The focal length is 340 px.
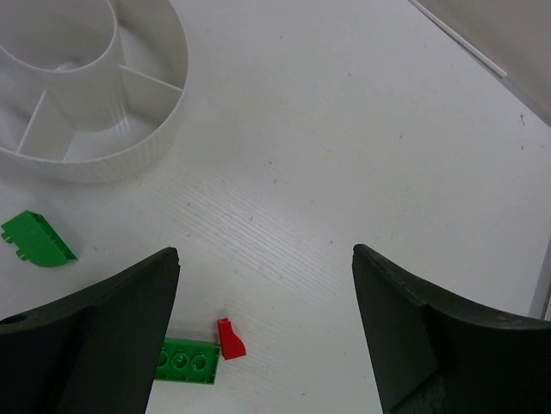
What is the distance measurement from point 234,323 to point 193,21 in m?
0.29

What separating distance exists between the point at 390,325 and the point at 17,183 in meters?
0.30

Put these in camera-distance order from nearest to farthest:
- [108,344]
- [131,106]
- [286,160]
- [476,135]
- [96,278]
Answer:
[108,344]
[131,106]
[96,278]
[286,160]
[476,135]

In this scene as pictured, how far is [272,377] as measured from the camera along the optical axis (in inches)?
12.30

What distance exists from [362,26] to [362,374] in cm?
38.8

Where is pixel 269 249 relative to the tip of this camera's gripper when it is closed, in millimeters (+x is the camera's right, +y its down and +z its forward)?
(-2, 19, 178)

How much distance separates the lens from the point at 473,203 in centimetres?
41.9

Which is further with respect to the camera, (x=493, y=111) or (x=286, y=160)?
(x=493, y=111)

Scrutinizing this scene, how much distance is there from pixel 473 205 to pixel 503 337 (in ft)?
1.40

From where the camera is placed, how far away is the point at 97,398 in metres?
0.08

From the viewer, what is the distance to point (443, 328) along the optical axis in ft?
0.22

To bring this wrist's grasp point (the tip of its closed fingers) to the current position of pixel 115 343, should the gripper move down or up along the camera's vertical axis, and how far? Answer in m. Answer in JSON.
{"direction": "down", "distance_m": 0.017}

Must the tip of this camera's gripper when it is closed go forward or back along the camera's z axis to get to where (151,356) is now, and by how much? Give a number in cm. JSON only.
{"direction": "back", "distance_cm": 3.2}

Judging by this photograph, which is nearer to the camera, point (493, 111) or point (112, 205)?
point (112, 205)

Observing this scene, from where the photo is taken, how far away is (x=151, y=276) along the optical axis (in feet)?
0.39

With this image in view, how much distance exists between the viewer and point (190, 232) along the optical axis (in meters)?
0.30

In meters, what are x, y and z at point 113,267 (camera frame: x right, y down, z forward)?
(-0.136, 0.048, 0.281)

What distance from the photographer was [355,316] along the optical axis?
347mm

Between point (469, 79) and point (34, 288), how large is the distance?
0.53 m

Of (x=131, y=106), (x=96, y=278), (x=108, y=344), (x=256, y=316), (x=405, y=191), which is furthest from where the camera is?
(x=405, y=191)

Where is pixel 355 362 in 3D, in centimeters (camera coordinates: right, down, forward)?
(7.8, 15.4, 34.1)

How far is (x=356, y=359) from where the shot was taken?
0.34 metres

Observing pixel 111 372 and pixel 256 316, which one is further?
pixel 256 316

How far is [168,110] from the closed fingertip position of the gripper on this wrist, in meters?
0.15

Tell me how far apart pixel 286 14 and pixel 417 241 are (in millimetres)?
290

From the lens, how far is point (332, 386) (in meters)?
0.33

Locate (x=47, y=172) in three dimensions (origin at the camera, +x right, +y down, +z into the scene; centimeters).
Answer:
(-15.1, -2.4, 22.1)
